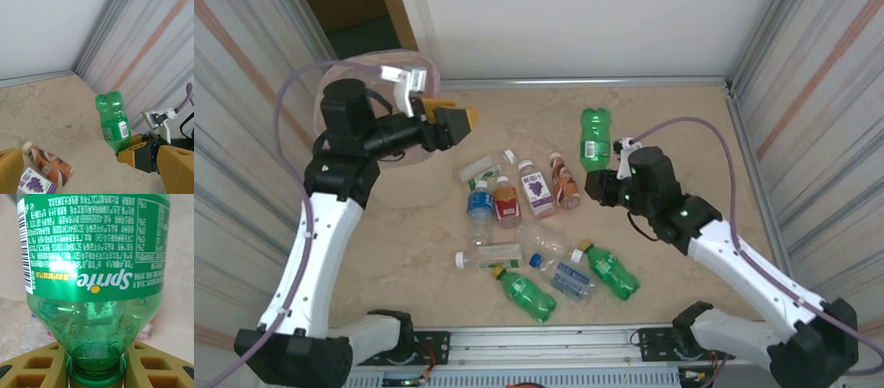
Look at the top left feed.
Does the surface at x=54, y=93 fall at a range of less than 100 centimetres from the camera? Yes
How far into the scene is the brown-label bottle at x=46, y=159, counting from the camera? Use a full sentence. The scene depth at the brown-label bottle at x=46, y=159 is 43.0 centimetres.
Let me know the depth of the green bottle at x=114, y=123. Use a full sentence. Along the camera's viewing axis, the green bottle at x=114, y=123 is 33.7 centimetres out.
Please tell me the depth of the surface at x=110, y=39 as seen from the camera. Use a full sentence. The camera sees the surface at x=110, y=39 at a depth of 86.4 centimetres.
